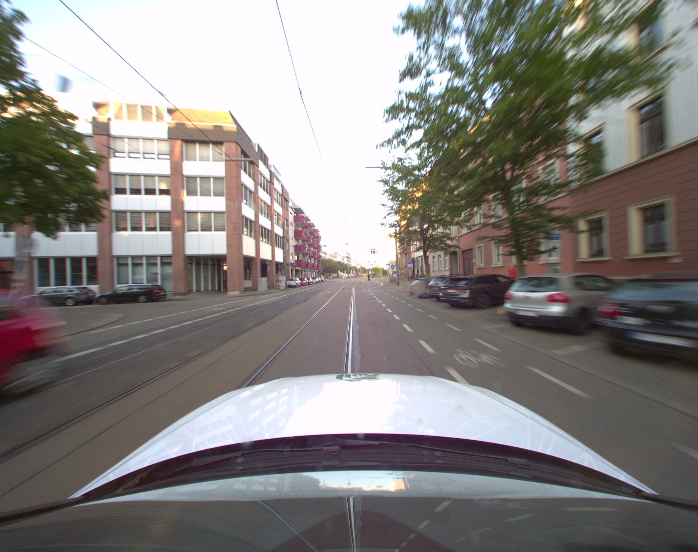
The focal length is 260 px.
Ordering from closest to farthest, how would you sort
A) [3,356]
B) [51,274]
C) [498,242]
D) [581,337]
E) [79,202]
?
[3,356]
[581,337]
[498,242]
[79,202]
[51,274]

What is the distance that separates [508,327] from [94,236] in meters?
32.2

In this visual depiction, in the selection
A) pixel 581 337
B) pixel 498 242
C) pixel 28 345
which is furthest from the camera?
pixel 498 242

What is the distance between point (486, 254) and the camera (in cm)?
2062

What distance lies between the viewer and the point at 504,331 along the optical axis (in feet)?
22.5

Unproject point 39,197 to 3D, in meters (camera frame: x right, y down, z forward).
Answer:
(-14.28, -3.47, 11.89)

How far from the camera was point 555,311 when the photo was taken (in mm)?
6187

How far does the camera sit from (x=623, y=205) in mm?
10075

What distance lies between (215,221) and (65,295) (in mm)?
23190

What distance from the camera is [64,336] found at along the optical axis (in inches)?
162

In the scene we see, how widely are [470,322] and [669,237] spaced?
720cm

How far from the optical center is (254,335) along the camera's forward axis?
6852 mm

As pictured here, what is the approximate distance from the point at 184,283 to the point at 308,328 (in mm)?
22169

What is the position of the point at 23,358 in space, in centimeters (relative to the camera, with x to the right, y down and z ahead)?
(-459, 115, 363)

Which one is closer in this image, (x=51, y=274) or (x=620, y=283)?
(x=620, y=283)

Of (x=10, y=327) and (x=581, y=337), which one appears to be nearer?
(x=10, y=327)

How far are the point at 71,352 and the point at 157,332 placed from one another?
3999mm

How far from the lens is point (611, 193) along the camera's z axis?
10.6 meters

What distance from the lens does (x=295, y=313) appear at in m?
10.7

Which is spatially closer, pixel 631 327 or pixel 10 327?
pixel 10 327

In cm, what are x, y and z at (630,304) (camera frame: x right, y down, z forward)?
(450, 49, 425)

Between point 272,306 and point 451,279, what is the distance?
29.9 feet

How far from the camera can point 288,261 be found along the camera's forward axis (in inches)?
1760
